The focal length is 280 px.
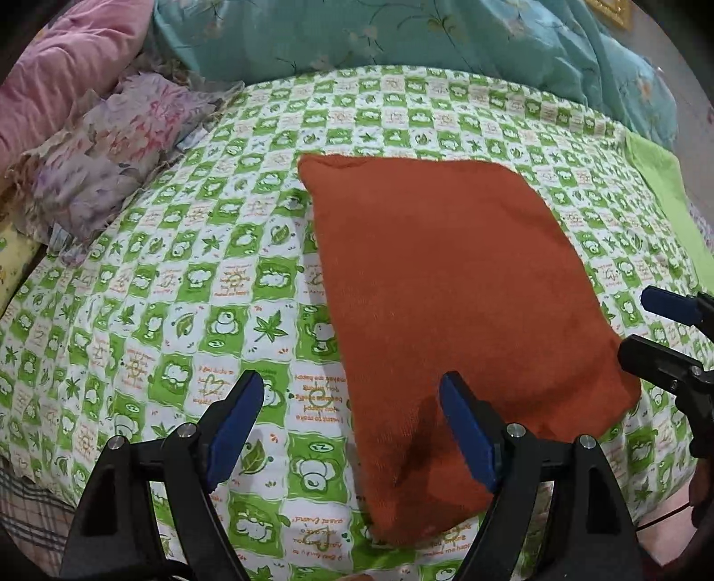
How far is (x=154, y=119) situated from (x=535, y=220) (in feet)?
1.79

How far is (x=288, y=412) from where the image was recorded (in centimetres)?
17.0

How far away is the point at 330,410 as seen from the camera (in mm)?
171

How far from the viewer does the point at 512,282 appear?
17.6 centimetres

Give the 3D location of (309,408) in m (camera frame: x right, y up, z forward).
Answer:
(-0.028, -0.072, 0.172)

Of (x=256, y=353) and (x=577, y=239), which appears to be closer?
(x=256, y=353)

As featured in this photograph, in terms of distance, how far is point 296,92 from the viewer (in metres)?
0.38

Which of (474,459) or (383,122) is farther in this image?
(383,122)

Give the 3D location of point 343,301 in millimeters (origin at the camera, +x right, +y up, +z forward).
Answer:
(-5, 0, 175)

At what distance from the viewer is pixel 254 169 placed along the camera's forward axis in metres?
0.32

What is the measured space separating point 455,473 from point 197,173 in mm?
450

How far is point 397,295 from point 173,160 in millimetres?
436

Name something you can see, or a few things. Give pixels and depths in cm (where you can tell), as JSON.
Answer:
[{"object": "orange garment", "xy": [446, 290], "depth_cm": 17.4}, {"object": "green-white checked bedsheet", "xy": [178, 268], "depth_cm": 24.0}, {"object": "crumpled floral cloth", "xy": [111, 161]}]

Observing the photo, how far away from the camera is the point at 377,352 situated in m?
0.16

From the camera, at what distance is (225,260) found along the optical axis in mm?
240

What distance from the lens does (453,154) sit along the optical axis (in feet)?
1.05

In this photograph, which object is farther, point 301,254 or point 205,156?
point 205,156

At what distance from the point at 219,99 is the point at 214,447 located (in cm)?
57.4
